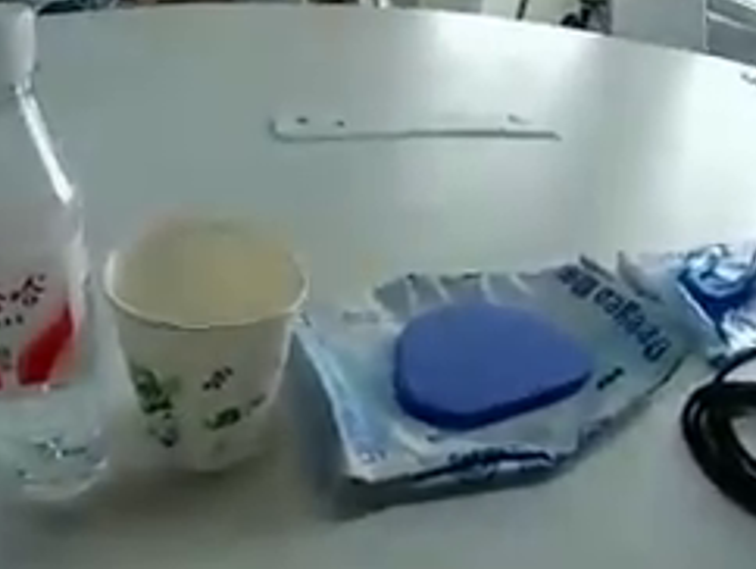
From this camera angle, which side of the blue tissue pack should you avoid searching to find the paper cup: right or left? right
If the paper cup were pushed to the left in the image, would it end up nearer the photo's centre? no
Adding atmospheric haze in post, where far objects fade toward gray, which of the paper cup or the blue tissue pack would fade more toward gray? the blue tissue pack
